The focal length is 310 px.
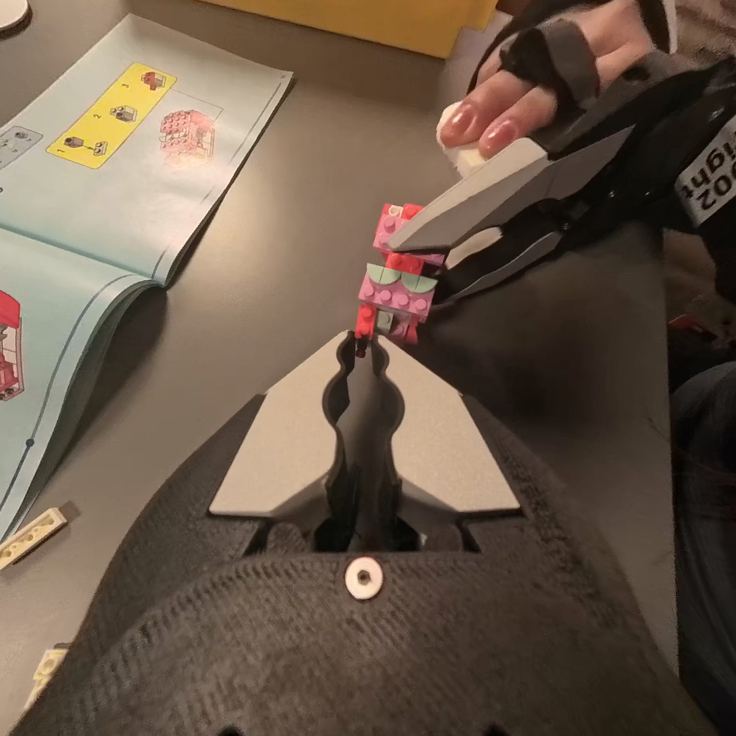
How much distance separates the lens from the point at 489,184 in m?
0.12

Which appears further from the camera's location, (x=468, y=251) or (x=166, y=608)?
(x=468, y=251)

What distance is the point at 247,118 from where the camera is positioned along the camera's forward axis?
214 mm

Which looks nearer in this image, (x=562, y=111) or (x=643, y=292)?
(x=562, y=111)

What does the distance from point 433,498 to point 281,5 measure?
36.8cm

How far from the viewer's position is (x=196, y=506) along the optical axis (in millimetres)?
64

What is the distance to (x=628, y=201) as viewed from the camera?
0.16 m

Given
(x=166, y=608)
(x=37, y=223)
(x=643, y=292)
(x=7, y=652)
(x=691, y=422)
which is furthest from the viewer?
(x=691, y=422)

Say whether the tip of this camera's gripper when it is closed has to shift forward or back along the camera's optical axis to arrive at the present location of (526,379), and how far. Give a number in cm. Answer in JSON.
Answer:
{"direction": "forward", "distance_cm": 3.7}

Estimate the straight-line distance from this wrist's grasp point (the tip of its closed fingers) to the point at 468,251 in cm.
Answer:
8.3

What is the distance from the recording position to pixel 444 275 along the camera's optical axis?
17.4 cm

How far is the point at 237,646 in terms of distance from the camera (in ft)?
0.14

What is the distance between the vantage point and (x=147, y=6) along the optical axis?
231 mm

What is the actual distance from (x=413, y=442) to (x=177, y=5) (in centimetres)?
37.2

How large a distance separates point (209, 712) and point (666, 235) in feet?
6.02

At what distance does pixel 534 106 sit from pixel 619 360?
0.17 m

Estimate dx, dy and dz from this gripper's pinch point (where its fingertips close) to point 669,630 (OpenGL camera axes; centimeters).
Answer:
(15.3, -14.9, -0.5)

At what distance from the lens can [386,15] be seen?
0.802 ft

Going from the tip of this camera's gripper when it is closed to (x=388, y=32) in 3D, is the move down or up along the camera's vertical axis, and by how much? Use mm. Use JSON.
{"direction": "up", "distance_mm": 262}

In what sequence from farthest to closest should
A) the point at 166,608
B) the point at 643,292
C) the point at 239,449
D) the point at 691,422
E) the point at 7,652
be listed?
the point at 691,422, the point at 643,292, the point at 7,652, the point at 239,449, the point at 166,608

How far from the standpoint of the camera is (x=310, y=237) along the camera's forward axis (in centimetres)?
19.4

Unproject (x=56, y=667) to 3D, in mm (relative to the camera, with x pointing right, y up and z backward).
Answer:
(-113, -109, -112)

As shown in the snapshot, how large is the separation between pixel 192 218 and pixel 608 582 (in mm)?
228

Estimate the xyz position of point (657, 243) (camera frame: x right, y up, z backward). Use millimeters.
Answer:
(232, 100, -247)

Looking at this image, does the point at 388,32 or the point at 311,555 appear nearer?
the point at 311,555

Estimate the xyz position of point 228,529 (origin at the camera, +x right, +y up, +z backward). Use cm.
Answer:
(-2.7, -3.2, -6.1)

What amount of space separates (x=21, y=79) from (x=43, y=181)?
87 millimetres
